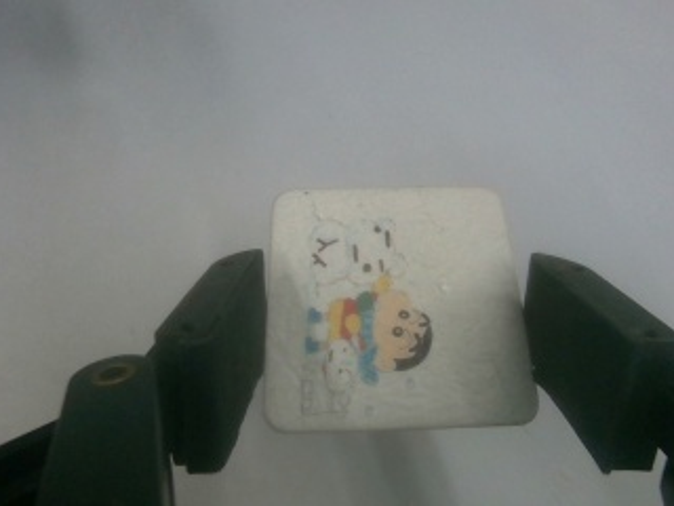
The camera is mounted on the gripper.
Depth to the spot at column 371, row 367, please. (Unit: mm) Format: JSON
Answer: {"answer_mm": 89}
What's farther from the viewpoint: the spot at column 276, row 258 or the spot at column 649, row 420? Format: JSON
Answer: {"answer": "spot at column 276, row 258"}
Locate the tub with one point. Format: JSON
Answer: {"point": null}
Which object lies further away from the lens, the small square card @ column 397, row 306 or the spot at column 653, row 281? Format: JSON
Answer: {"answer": "spot at column 653, row 281"}
